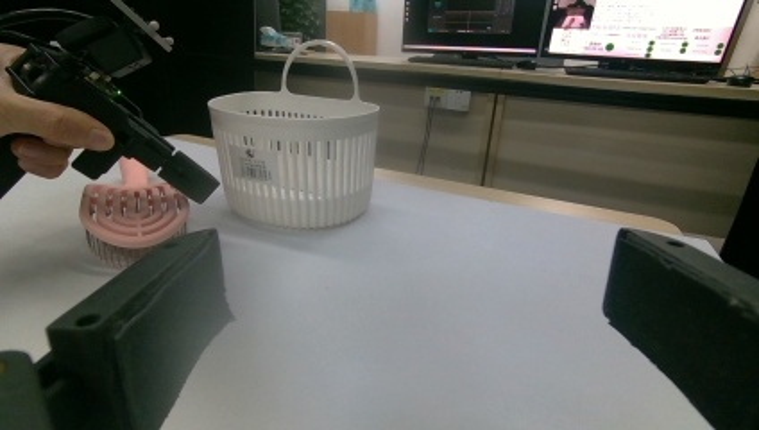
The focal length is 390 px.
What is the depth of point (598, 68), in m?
1.484
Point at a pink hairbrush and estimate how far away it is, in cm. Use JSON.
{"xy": [133, 212], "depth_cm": 29.3}
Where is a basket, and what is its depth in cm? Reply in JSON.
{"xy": [296, 140], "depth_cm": 30.8}
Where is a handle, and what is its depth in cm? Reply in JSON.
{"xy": [339, 49], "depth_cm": 37.9}
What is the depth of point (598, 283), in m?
0.287
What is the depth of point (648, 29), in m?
1.404
